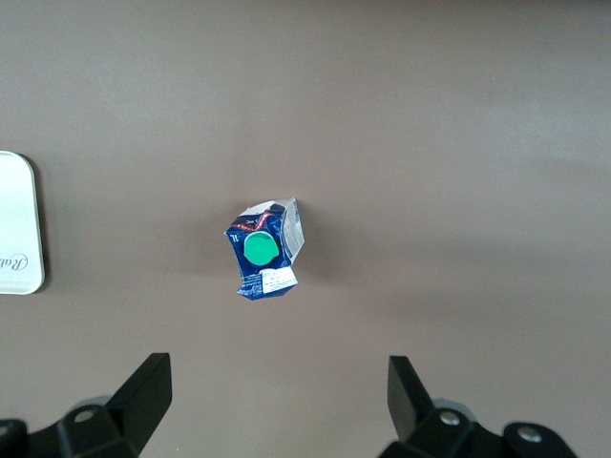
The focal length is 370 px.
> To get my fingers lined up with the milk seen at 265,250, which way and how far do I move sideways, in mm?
Roughly 29 mm left.
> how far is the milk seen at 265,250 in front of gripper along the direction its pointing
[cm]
20.5 cm forward.
